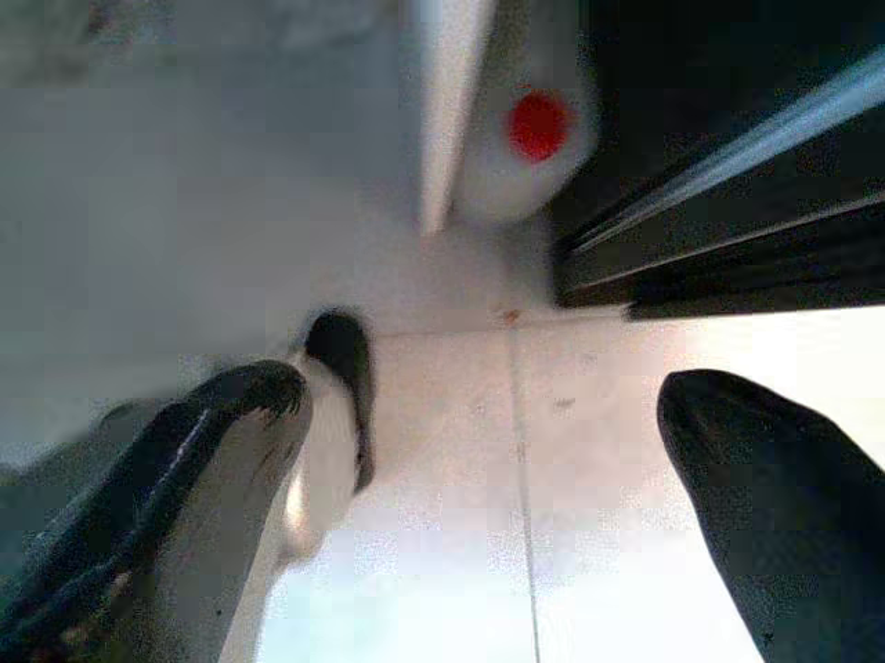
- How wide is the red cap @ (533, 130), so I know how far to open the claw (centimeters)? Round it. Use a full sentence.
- Edge to edge, the red cap @ (533, 130) spans 4 cm.
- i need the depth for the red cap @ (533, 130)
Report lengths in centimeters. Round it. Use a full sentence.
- Measured from the camera, the red cap @ (533, 130) is 38 cm away.
